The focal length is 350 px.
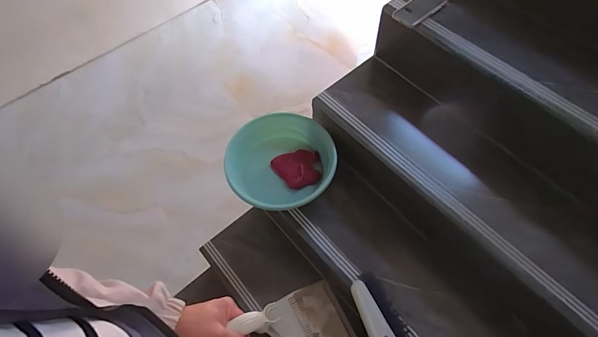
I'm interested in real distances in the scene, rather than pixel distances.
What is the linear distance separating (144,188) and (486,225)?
1.92 meters

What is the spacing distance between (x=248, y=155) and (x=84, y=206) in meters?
1.41

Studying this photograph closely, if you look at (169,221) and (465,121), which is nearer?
(465,121)

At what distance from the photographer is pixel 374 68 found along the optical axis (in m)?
1.18

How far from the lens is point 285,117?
3.948 feet

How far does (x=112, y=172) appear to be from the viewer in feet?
7.20

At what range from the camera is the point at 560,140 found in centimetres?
94.8

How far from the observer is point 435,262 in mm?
1167

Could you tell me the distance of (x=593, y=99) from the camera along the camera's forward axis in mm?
927

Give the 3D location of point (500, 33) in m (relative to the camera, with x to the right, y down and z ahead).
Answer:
(0.625, -0.420, 1.089)

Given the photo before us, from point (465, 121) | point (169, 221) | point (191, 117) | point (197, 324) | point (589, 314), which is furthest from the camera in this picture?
point (191, 117)

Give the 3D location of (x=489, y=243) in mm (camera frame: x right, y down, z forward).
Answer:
(511, 200, 939)

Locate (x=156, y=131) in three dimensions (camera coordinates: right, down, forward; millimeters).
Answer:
(-946, -243, 2324)

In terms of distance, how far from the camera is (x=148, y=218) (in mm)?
2100

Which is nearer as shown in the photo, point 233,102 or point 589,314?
point 589,314

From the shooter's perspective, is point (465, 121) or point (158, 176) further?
point (158, 176)

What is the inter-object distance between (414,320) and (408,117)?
2.030 ft

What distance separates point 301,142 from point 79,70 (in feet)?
6.38

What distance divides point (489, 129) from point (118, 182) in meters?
2.04

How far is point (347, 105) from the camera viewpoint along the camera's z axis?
3.773 feet

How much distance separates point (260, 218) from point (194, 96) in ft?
4.71

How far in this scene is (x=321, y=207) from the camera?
1265 millimetres

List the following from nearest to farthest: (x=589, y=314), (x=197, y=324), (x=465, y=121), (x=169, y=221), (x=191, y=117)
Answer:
(x=197, y=324)
(x=589, y=314)
(x=465, y=121)
(x=169, y=221)
(x=191, y=117)
